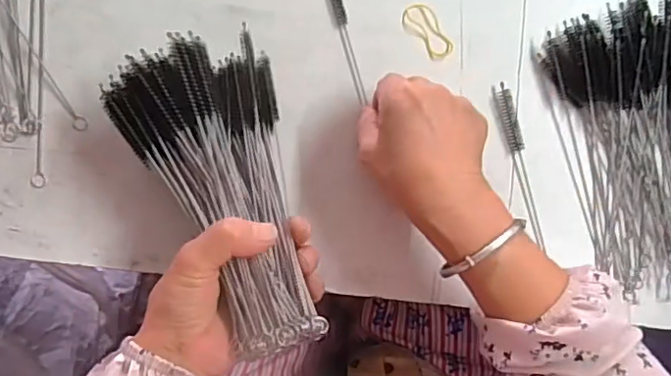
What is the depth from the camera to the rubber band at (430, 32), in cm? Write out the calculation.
Opposite edges: (407, 6), (450, 55)
Real size parallel to the image plane ≈ 5.0 cm
Size in pixels = √((450 - 407)² + (55 - 6)²) = 65 px
Focal length ≈ 580 px
Depth = focal length × real size / size in pixels = 580 × 5.0 / 65 = 44.6 cm
